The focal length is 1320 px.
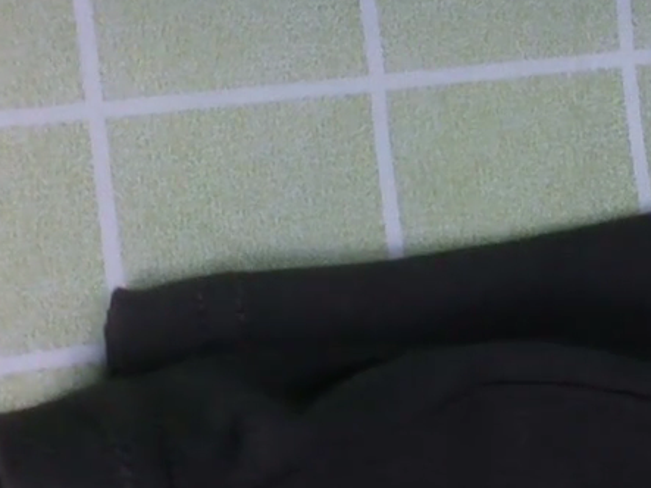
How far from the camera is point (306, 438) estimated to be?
221mm

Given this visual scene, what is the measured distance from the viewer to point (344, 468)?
22.2 centimetres

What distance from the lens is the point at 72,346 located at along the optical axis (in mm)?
220

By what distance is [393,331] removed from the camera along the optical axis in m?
0.226

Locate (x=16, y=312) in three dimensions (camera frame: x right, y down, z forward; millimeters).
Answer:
(-49, 11, 219)

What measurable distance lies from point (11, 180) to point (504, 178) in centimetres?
8.2

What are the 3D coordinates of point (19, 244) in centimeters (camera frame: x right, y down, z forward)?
(-4.9, 0.0, 21.9)

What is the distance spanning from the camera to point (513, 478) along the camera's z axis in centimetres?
22.7

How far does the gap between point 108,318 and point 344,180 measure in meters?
0.045

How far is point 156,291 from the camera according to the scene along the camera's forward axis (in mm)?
219

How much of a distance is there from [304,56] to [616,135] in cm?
5.8

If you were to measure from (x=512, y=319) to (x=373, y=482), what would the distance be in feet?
0.119

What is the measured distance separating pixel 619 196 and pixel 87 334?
3.73 inches

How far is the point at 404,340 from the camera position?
226 mm

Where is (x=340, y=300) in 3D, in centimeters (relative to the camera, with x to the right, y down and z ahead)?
(0.3, 0.9, 22.4)

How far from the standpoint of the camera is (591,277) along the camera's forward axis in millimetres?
232

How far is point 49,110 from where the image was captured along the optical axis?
0.721 feet
